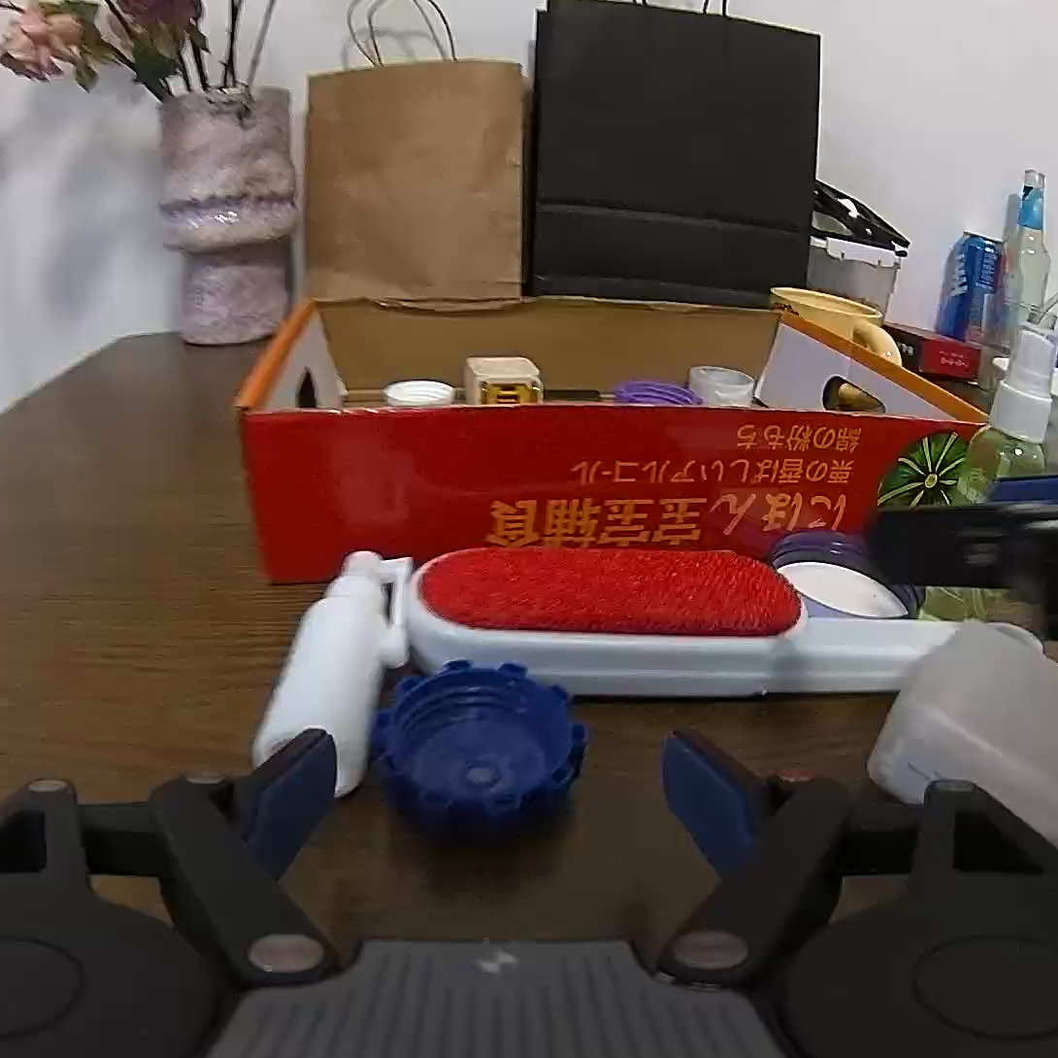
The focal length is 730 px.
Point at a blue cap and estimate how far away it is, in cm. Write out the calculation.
Position in the image: (480, 759)
Edge pixels: (371, 741), (582, 759)
Span in pixels = sqrt((582 - 371)**2 + (759 - 741)**2) = 212 px
Real span ~ 5.3 cm
Depth = focal length * real span / span in pixels = 730 * 5.3 / 212 = 18.2 cm
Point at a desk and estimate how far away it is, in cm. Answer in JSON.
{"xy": [19, 614], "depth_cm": 24.8}
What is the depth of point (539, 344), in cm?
46.1
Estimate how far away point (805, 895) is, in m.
0.069
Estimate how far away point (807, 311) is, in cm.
49.9
